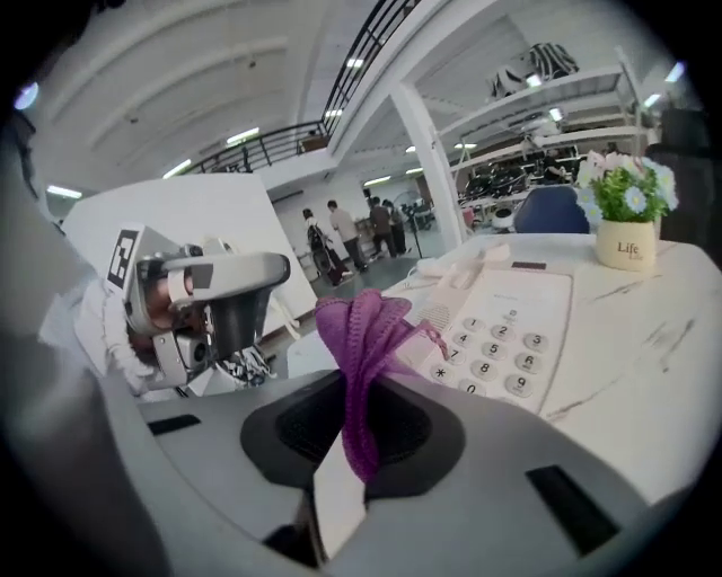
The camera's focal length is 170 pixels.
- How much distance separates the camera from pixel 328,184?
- 182.9 in
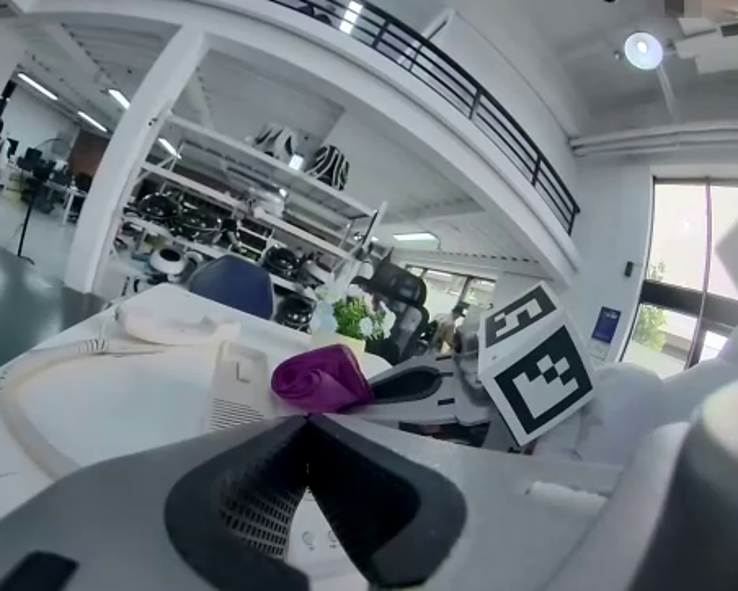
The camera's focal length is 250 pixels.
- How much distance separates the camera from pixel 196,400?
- 8.5 in
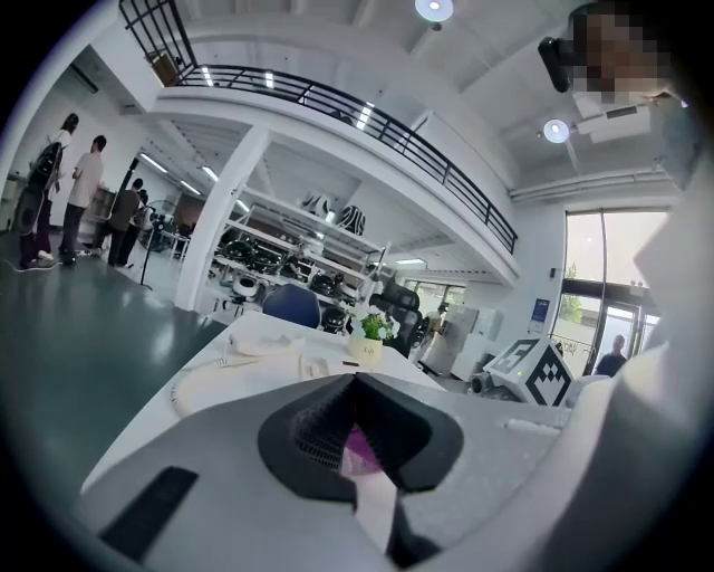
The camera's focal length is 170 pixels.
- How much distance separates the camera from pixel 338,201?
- 134.8 in
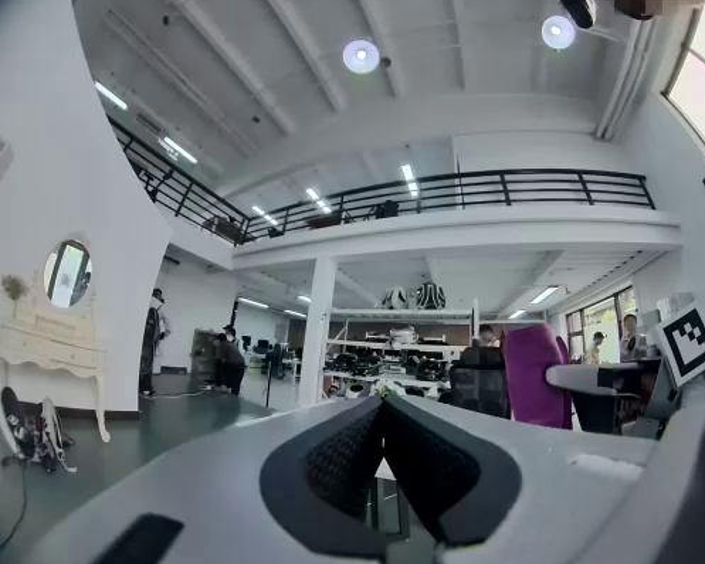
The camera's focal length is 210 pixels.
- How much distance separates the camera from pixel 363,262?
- 155.9 in
